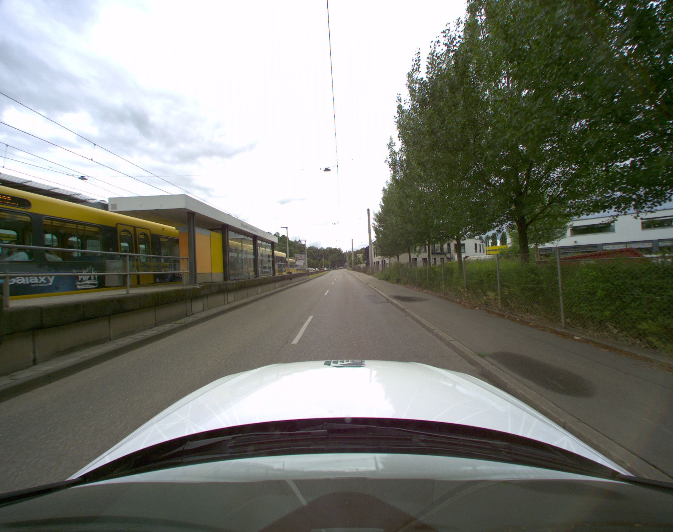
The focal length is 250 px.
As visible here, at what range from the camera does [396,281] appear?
19.9 metres

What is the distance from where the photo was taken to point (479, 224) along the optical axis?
8521 mm

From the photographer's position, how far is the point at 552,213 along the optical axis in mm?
5924

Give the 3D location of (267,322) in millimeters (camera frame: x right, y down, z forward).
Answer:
(-2049, 1587, 7010)

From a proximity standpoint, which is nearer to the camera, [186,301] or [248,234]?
[186,301]

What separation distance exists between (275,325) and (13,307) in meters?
4.38

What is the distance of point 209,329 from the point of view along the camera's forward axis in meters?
6.33

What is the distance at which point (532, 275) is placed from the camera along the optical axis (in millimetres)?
5763

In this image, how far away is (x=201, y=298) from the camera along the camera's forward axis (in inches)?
327

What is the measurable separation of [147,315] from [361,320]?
5311 millimetres

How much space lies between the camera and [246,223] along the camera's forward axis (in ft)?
40.6

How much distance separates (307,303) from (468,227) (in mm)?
6857

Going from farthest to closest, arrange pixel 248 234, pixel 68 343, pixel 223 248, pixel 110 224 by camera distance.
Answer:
pixel 248 234 → pixel 223 248 → pixel 110 224 → pixel 68 343

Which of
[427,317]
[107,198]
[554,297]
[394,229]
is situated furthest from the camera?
[394,229]

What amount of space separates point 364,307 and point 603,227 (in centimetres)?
4924

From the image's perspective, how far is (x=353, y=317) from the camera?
7442mm

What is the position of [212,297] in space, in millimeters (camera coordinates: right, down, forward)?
(-4583, 1165, 8973)

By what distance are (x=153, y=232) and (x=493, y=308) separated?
39.7 feet

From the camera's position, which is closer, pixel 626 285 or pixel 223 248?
pixel 626 285

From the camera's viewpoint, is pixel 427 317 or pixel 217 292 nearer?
pixel 427 317

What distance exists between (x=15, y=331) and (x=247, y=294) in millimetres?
8567

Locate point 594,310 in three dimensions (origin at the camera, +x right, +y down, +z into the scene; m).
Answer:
(4.36, 0.79, 4.34)

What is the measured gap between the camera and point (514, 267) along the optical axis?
645 cm
